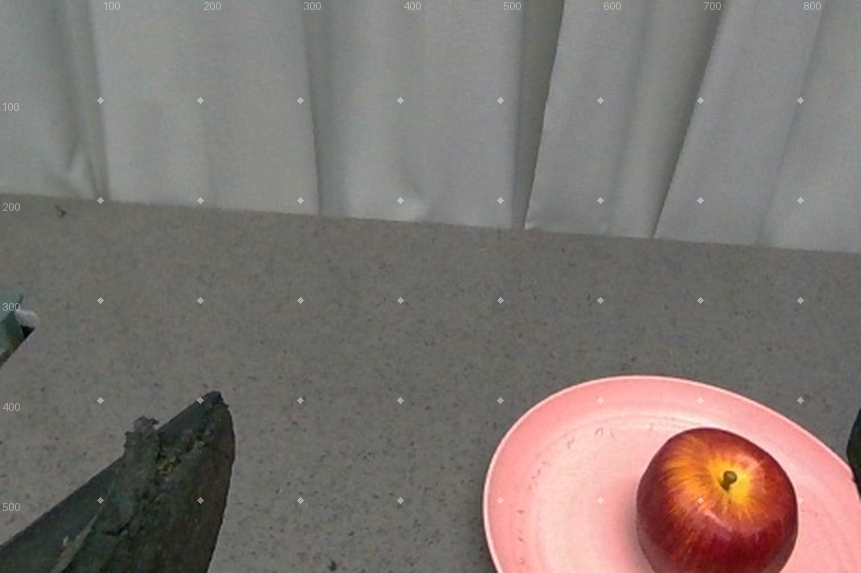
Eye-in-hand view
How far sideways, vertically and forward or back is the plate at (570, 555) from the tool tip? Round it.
Relative to the gripper's fingertips, the plate at (570, 555) is positioned 5 centimeters to the right, 26 centimeters down and 20 centimeters forward.
